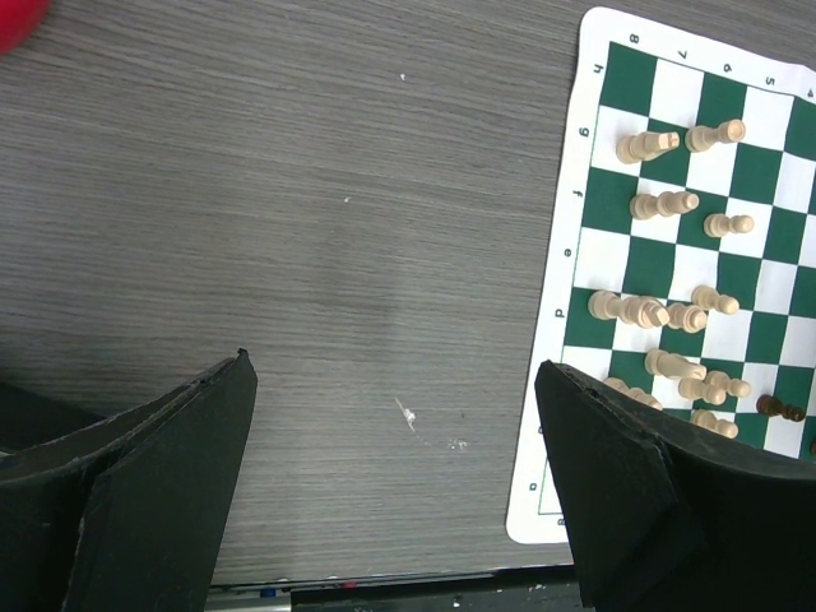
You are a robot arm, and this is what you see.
Which way, and how far, should the hand shift sideways to be centered on the board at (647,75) in inches?
Answer:
right: 6.0
How far is the board from where the picture was taken in inches? Just the number.
Answer:
12.1
